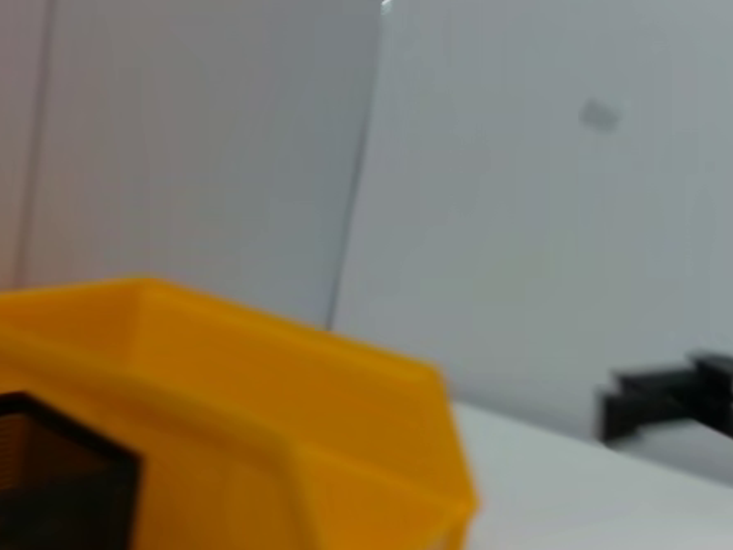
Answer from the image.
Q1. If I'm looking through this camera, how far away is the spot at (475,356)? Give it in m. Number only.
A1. 0.865

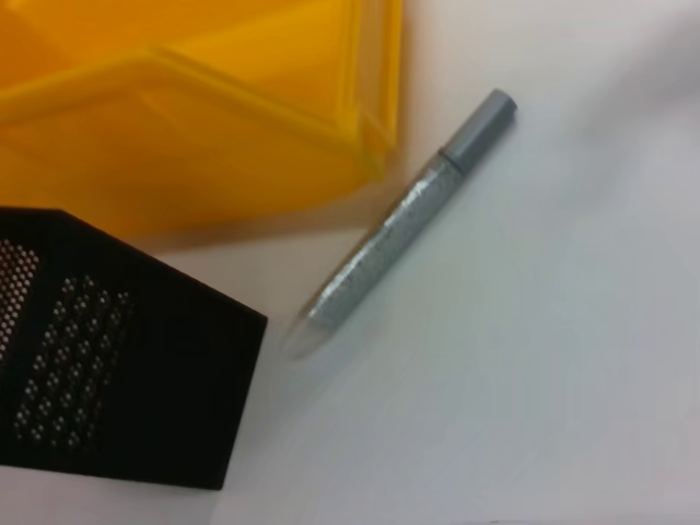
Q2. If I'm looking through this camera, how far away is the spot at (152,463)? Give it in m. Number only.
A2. 0.231

